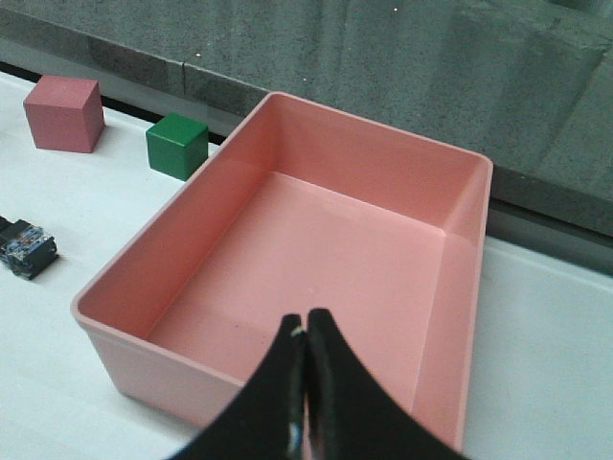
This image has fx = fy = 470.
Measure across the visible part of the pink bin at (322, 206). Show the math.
True size ≈ 25.3 cm
Opposite edges: (126, 246), (477, 285)
Apparent size = √((477 - 126)² + (285 - 246)²) = 353 px
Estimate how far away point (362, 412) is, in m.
0.072
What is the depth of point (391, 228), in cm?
52.3
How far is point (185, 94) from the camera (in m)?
0.552
